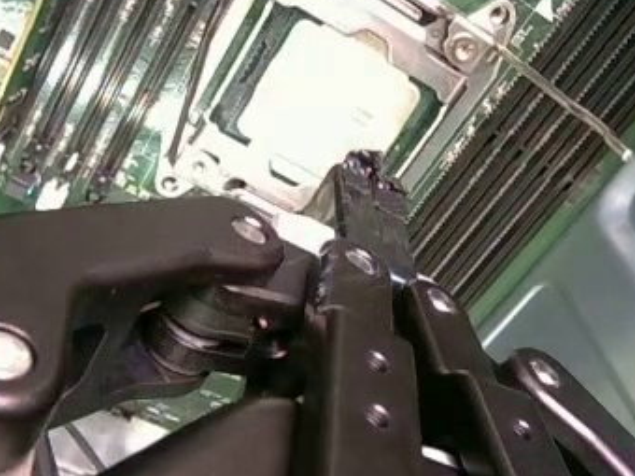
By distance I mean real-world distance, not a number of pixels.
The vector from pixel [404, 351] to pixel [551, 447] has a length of 0.02 meters.
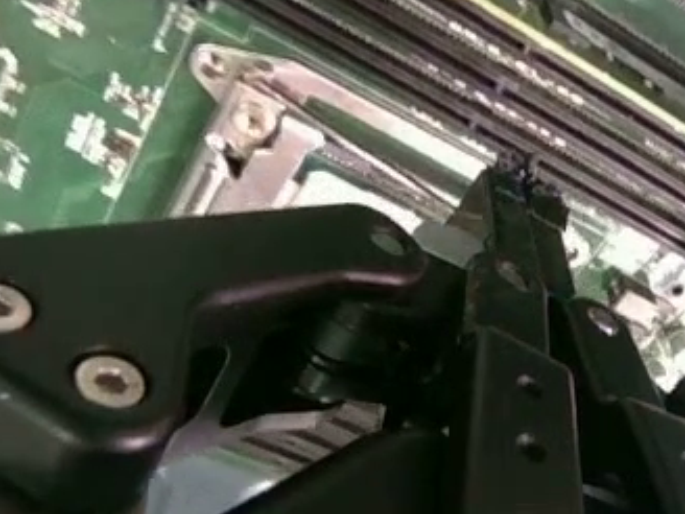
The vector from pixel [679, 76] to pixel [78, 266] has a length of 0.13 meters.
